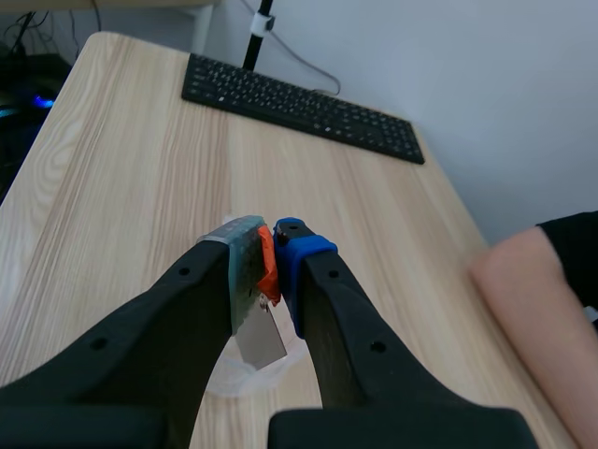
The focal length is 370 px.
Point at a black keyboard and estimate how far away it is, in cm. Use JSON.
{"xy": [222, 86], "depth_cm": 54.6}
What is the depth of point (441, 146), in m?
0.75
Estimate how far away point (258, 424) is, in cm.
27.1
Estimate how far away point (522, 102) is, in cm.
63.9
